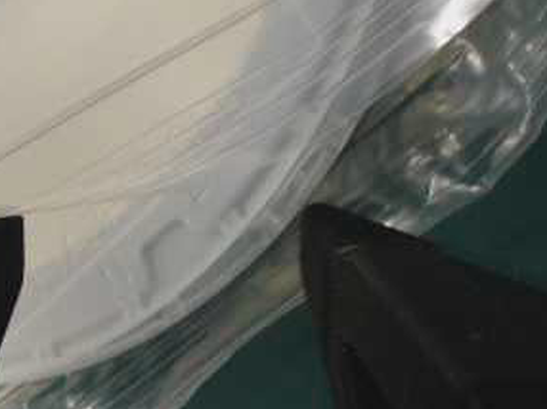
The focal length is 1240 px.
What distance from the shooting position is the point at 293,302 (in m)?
0.18

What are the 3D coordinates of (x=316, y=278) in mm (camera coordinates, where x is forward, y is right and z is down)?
(156, 5, 9)

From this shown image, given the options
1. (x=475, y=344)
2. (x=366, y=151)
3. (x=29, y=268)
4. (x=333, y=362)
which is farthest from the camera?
(x=29, y=268)

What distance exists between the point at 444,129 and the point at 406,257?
0.05m

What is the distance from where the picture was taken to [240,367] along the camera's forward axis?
0.615 feet

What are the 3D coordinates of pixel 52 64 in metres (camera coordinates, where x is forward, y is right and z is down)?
(0.195, -0.035, -0.022)

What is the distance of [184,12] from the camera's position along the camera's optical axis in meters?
0.18

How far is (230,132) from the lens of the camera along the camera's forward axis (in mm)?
183

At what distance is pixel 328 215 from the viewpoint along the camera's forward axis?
0.14 m

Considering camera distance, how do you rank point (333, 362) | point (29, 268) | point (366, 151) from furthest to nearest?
point (29, 268), point (366, 151), point (333, 362)

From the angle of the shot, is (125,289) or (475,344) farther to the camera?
(125,289)

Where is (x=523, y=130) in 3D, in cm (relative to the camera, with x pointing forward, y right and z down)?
(17.0, 3.3, -1.0)

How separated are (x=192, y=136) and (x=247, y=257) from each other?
20 millimetres

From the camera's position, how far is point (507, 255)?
17.1 centimetres

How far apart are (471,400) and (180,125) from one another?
0.354ft

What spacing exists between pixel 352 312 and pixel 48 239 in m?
0.08

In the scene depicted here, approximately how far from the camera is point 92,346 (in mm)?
195

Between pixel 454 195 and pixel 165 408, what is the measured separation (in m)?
0.06

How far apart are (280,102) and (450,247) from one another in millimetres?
32

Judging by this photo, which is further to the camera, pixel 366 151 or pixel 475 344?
pixel 366 151

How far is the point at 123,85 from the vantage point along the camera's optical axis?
0.19m

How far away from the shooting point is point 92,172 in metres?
0.19

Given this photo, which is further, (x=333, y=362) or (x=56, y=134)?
(x=56, y=134)
